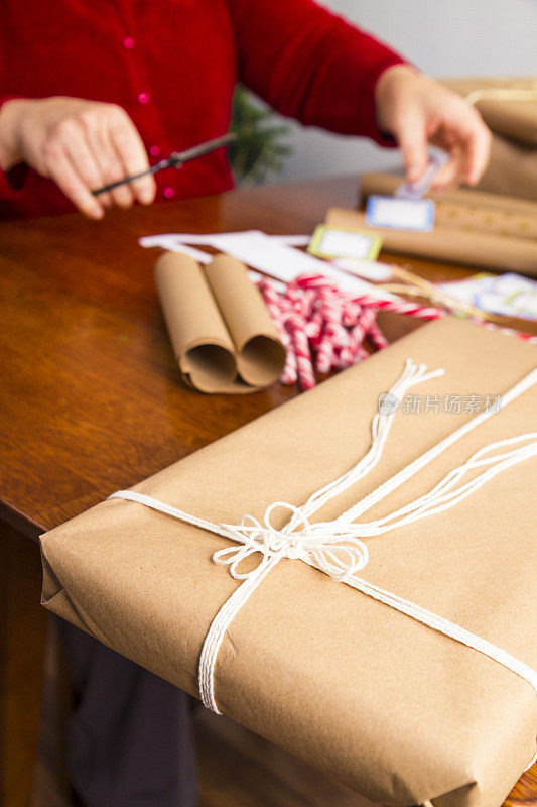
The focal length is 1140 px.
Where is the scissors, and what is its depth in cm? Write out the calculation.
Pixel: (173, 160)
Opposite edges: (93, 194), (236, 135)
Apparent size = √((236 − 93)² + (194 − 135)²) = 155 px
Real size ≈ 17.5 cm
Depth = focal length × real size / apparent size = 1140 × 17.5 / 155 = 128.7 cm
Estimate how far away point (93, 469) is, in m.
0.844
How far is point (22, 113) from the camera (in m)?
1.174
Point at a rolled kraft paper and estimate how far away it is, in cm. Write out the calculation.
Pixel: (194, 324)
Opposite edges: (169, 252), (219, 390)
Apparent size = √((219 − 169)² + (390 − 252)²) = 147 px
Real size ≈ 12.4 cm
Depth = focal length × real size / apparent size = 1140 × 12.4 / 147 = 96.2 cm
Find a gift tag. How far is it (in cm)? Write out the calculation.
Pixel: (344, 243)
Opposite edges: (310, 241), (380, 246)
Apparent size = √((380 − 310)² + (246 − 241)²) = 70 px
Real size ≈ 7.9 cm
Depth = focal length × real size / apparent size = 1140 × 7.9 / 70 = 128.7 cm
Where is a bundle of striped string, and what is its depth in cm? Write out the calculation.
Pixel: (325, 326)
Opposite edges: (275, 324), (440, 314)
Apparent size = √((440 − 275)² + (324 − 314)²) = 165 px
Real size ≈ 15.0 cm
Depth = focal length × real size / apparent size = 1140 × 15.0 / 165 = 103.6 cm
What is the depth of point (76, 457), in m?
0.855
